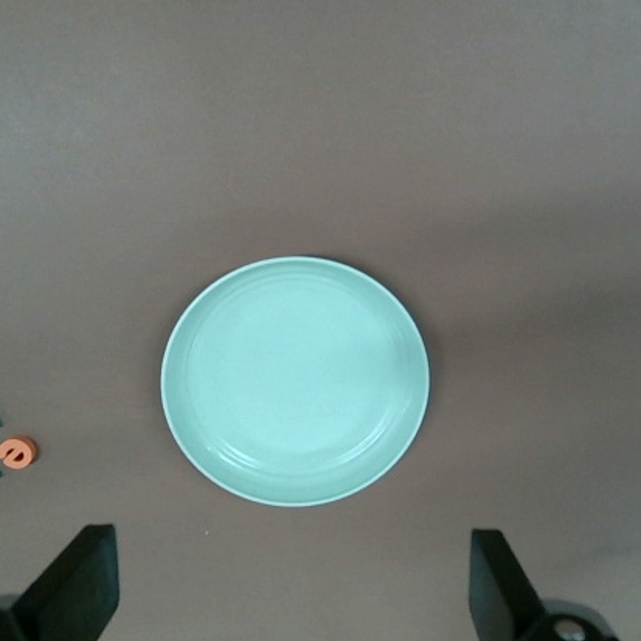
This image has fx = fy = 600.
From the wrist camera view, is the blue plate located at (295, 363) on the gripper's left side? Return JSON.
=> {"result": true}
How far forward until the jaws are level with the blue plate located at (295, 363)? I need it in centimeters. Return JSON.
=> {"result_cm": 30.4}
